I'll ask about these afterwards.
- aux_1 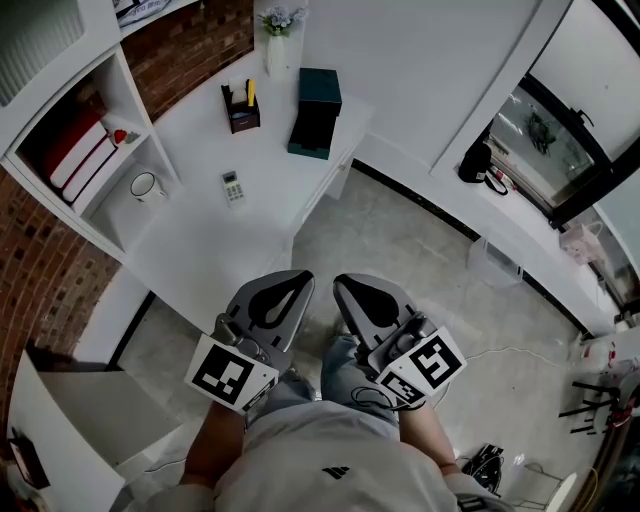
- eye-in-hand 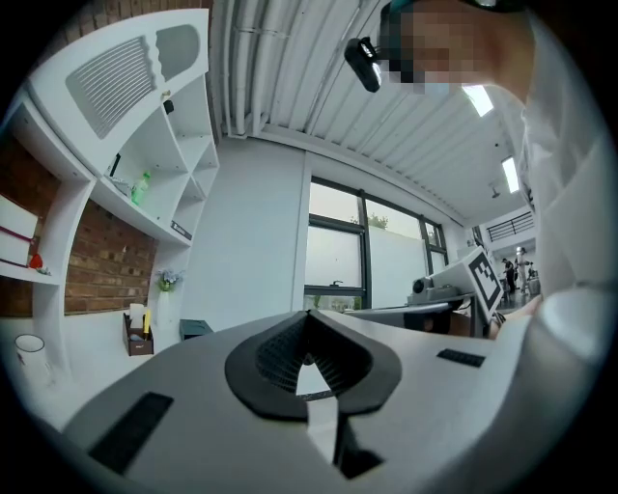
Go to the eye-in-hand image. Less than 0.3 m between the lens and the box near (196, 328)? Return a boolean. False
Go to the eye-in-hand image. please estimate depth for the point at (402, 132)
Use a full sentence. The image puts the point at (402, 132) at a depth of 1.40 m.
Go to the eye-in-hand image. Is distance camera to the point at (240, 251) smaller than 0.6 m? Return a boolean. False
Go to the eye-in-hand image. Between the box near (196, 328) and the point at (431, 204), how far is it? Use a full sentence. The actual distance between the point at (431, 204) and the box near (196, 328) is close to 3.77 m.
